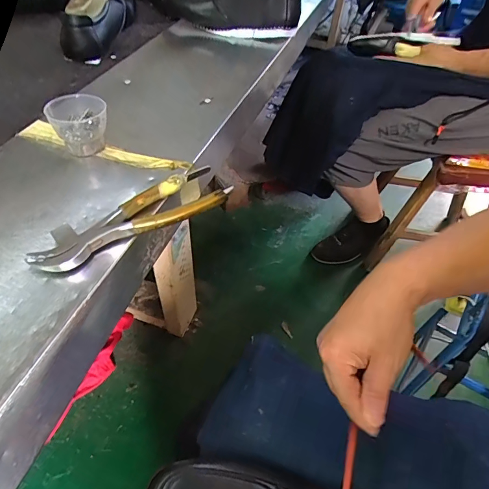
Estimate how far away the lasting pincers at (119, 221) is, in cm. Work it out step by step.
Edge pixels: (39, 269), (227, 187)
Actual size ≈ 19.9 cm
Size in pixels = √((227 − 39)² + (269 − 187)²) = 205 px
Focal length ≈ 380 px
Depth = focal length × actual size ÷ size in pixels = 380 × 19.9 ÷ 205 = 36.9 cm
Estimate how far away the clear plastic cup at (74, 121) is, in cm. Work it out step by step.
Edge pixels: (79, 93), (79, 157)
Actual size ≈ 7.4 cm
Size in pixels = 157 − 93 = 64 px
Depth = focal length × actual size ÷ size in pixels = 380 × 7.4 ÷ 64 = 43.9 cm
